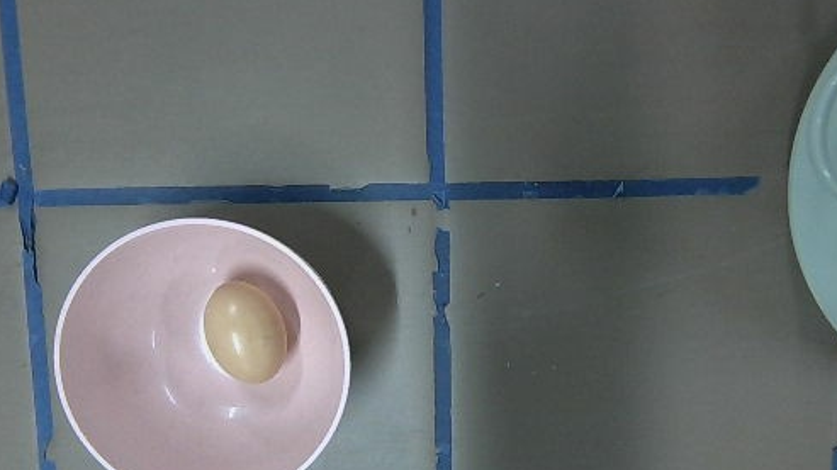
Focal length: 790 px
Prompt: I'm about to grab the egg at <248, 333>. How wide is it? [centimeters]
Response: Just about 4.5 centimeters.

